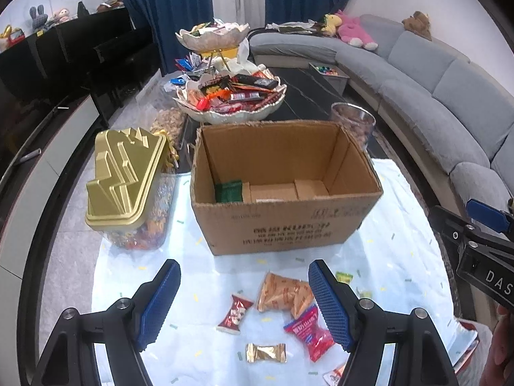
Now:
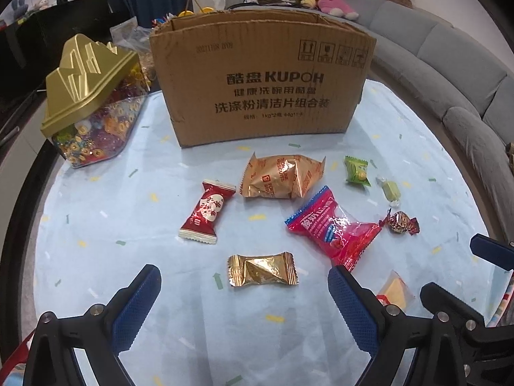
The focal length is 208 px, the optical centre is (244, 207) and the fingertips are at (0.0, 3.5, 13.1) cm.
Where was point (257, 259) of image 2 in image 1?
[264, 348]
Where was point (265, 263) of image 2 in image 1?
[268, 350]
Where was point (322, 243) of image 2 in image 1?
[303, 342]
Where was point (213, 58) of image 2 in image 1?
[244, 221]
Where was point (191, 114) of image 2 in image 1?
[223, 244]
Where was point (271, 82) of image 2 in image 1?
[287, 230]
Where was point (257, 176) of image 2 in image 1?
[269, 298]
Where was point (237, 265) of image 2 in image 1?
[251, 350]
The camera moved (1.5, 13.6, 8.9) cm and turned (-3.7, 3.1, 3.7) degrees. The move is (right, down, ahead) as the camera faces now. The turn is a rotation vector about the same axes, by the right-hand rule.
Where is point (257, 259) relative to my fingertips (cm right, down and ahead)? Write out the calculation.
In image 1: (264, 348)
Lens distortion: too large to triangulate
Estimated depth ≈ 16.8 cm
Right of the camera = (x − centre x) × depth ÷ focal length = (257 − 244) × 16.8 ÷ 208 = 1.1 cm
Down from the camera = (y − centre y) × depth ÷ focal length = (259 − 207) × 16.8 ÷ 208 = 4.2 cm
Offset = (right, down, depth) − fingertips = (1.1, 4.2, 16.8) − (0.0, 3.5, 13.1) = (1.1, 0.7, 3.7) cm
Would closing now pinch that exact spot? no
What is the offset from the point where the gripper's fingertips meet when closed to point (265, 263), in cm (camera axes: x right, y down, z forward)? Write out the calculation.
In image 1: (268, 350)
Lens distortion: too large to triangulate
Estimated depth ≈ 16.5 cm
Right of the camera = (x − centre x) × depth ÷ focal length = (265 − 244) × 16.5 ÷ 208 = 1.7 cm
Down from the camera = (y − centre y) × depth ÷ focal length = (263 − 207) × 16.5 ÷ 208 = 4.4 cm
Offset = (right, down, depth) − fingertips = (1.7, 4.4, 16.5) − (0.0, 3.5, 13.1) = (1.7, 0.9, 3.4) cm
Would closing now pinch that exact spot? no
